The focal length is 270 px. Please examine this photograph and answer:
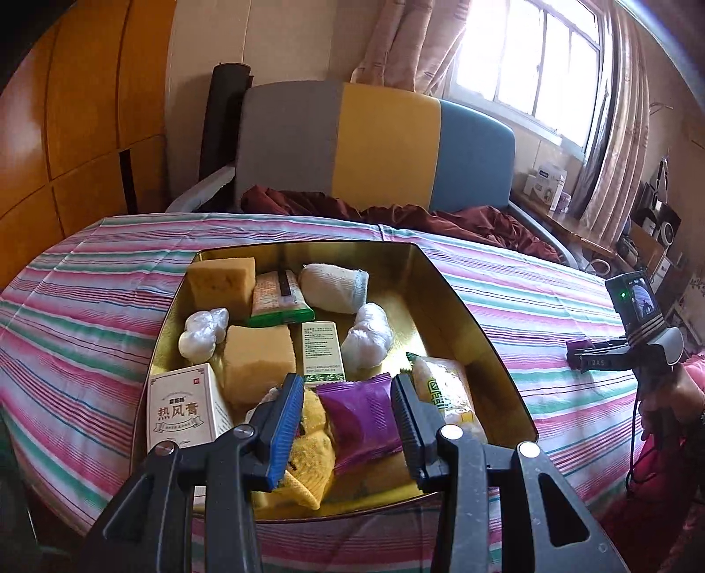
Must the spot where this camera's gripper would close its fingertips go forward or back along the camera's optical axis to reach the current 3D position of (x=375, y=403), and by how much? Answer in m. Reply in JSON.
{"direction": "forward", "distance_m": 0.032}

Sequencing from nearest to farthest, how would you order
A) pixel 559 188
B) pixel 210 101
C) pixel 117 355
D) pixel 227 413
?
pixel 227 413 → pixel 117 355 → pixel 210 101 → pixel 559 188

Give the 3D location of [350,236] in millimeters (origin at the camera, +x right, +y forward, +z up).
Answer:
(6, 438, 116)

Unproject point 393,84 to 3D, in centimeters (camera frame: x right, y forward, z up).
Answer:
(18.9, 81.3, 90.5)

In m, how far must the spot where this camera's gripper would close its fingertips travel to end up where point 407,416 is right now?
0.05

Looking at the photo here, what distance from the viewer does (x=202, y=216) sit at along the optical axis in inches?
18.37

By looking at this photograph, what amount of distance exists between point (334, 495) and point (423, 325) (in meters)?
0.20

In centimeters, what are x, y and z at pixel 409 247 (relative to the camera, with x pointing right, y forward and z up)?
(7.9, 32.9, 7.5)

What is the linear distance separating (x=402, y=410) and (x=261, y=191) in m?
0.55

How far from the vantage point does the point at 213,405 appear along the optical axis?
0.463ft

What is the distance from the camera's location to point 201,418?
0.13m

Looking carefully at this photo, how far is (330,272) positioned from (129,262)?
0.35 metres

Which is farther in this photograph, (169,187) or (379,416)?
(169,187)

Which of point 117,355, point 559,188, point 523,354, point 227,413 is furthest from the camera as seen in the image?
point 559,188

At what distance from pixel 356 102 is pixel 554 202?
107.8 cm

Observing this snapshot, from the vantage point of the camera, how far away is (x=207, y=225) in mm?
433

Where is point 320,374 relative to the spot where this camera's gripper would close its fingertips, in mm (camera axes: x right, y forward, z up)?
(-19, 59, -14)

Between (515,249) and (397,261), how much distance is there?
564 mm

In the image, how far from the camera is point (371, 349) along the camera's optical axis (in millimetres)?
217

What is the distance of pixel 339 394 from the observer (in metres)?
0.17

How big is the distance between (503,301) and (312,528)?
37.9 cm

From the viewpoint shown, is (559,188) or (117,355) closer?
(117,355)

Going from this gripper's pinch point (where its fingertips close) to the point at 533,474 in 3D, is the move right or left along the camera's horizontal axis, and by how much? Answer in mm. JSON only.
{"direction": "right", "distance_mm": 51}

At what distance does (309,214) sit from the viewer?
55.7cm

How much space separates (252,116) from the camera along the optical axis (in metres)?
0.77

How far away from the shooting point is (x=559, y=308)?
14.96 inches
